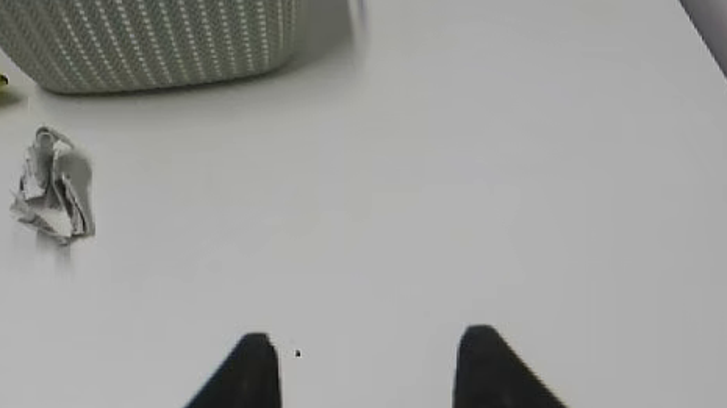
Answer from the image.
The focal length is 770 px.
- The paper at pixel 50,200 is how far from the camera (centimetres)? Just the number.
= 43.2
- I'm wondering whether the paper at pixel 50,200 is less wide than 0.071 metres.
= yes
